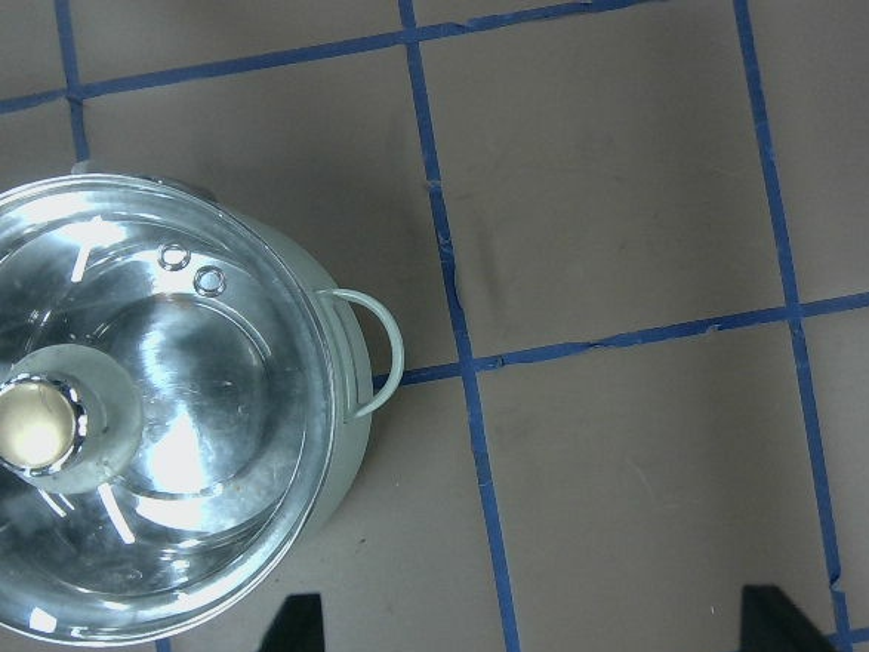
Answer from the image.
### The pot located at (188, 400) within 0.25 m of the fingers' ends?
No.

